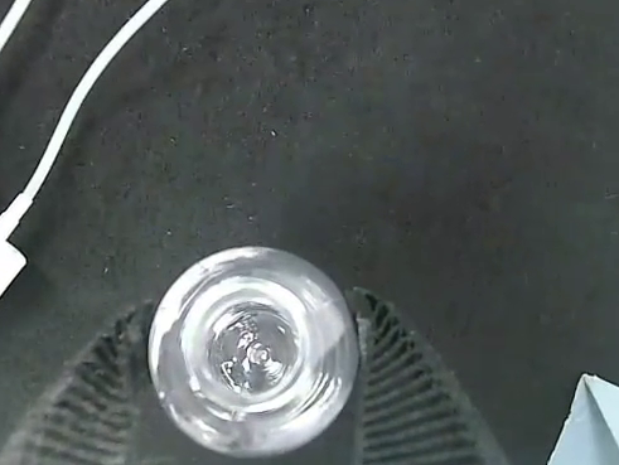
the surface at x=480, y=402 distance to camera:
219 mm
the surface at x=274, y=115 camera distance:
194 mm
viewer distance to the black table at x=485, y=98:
211 mm
